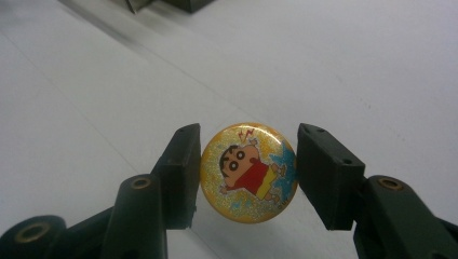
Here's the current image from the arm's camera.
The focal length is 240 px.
Estimate the round badge's real width, not how big it looks in the image. No need to be exact. 4 centimeters
What's the range from the camera to the round badge? No need to be exact. 8 centimeters
